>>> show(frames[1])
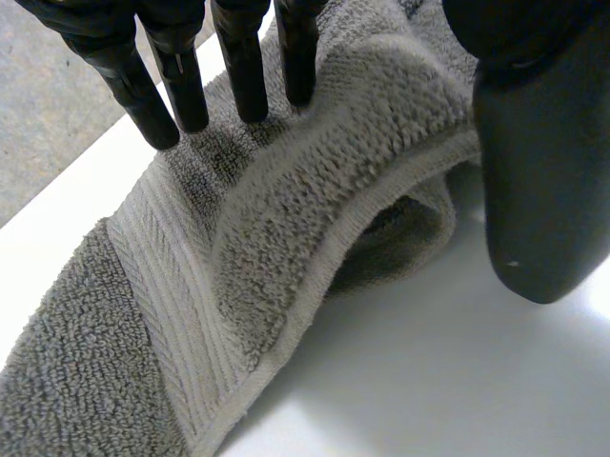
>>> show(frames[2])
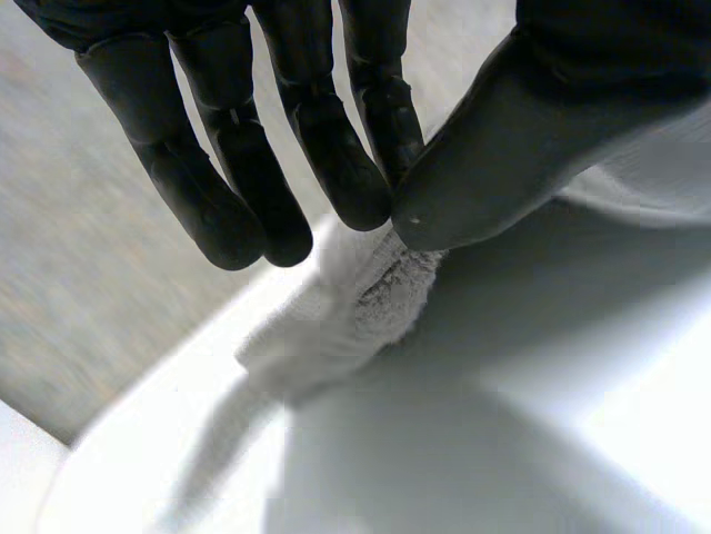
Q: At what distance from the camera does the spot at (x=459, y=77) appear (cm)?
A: about 77.5 cm
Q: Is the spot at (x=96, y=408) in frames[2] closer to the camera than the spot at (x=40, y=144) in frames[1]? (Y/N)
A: N
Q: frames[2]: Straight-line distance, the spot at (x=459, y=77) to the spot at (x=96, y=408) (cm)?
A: about 80.5 cm
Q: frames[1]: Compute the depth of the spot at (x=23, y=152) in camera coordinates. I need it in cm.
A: about 55.3 cm
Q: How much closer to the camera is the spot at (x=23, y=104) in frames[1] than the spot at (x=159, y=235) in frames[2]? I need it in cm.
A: 10.3 cm
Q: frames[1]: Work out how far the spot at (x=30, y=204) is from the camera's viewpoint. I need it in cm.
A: about 56.6 cm
